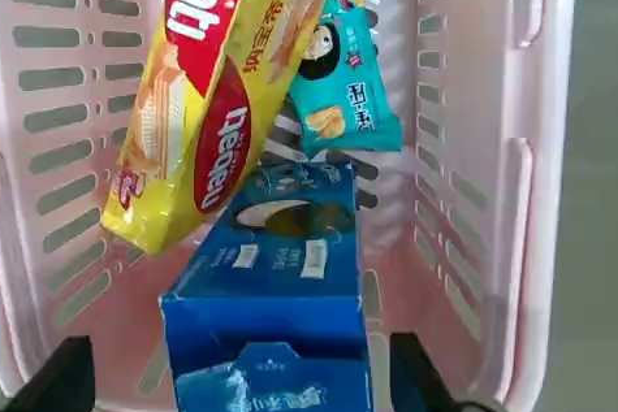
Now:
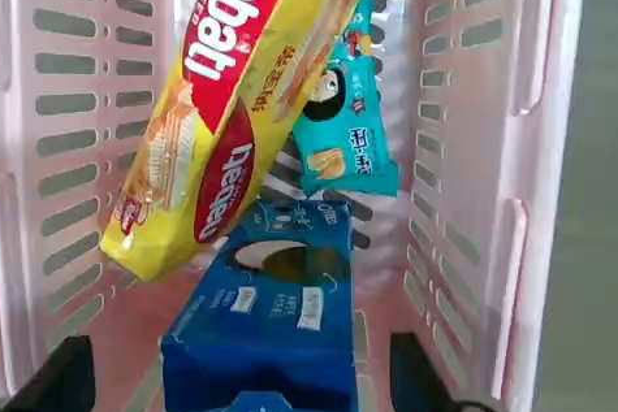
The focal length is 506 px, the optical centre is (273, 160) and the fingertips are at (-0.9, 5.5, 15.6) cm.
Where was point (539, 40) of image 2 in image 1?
out of view
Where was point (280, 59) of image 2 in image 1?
[268, 14]
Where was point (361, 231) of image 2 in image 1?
[367, 191]
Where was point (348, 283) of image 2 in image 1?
[352, 235]
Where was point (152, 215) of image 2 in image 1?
[150, 185]
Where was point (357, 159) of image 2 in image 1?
[357, 115]
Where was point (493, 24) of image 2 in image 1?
out of view
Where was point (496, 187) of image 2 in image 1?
[499, 129]
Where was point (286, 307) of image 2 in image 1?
[289, 260]
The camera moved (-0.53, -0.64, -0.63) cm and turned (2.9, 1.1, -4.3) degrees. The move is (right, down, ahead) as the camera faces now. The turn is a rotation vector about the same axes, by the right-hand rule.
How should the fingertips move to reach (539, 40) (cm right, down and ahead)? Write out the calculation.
Same point in image 1: out of view, so can't triangulate
Estimated depth ~ 15.2 cm
Right of the camera = (x - centre x) * depth / focal length = (539 - 273) * 15.2 / 506 = 8.0 cm
Down from the camera = (y - centre y) * depth / focal length = (40 - 160) * 15.2 / 506 = -3.6 cm
From the fingertips = (right, down, depth) - fingertips = (8.0, -3.6, 15.2) - (-0.9, 5.5, 15.6) = (8.9, -9.1, -0.4) cm
Would closing now pinch that exact spot? no
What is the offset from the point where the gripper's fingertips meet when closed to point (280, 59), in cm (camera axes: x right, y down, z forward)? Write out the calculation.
Same point in image 1: (268, 14)
Lens distortion: small
With the camera's turn undone = (268, 14) rotated by (-2.9, -1.1, 4.3) degrees = (268, 41)
Parallax in y = 41 - 59 = -18 px
Pixels from centre = 41 - 160 = -119 px
Depth = (focal length * move down - pixels from centre * move ahead) / parallax = (506 * (-0.64) - (-119) * (-0.63)) / (-18) = (-323.84 - 74.97) / (-18) = -398.81 / (-18) = 22.2 cm
Right of the camera = (x - centre x) * depth / focal length = (280 - 273) * 22.2 / 506 = 0.3 cm
Down from the camera = (y - centre y) * depth / focal length = (59 - 160) * 22.2 / 506 = -4.4 cm
From the fingertips = (right, down, depth) - fingertips = (0.3, -4.4, 22.2) - (-0.9, 5.5, 15.6) = (1.2, -9.9, 6.6) cm
Would closing now pinch that exact spot? no
